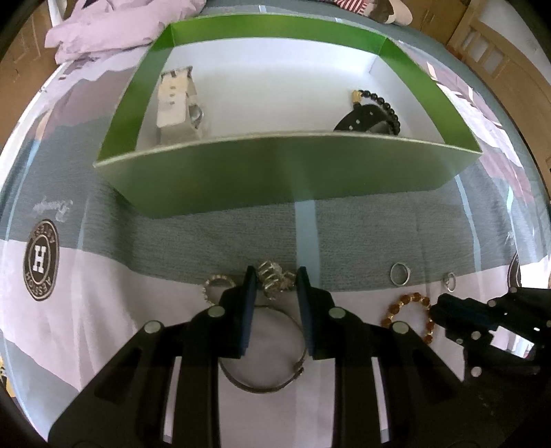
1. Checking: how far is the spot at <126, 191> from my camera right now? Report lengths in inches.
3.7 inches
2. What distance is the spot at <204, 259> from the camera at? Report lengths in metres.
0.130 metres
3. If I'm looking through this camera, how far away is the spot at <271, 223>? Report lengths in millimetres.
144 millimetres
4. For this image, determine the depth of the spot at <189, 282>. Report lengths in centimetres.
12.4 centimetres
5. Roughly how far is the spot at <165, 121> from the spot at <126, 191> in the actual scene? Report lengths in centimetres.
4.7 centimetres
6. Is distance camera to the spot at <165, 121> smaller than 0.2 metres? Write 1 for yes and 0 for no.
1
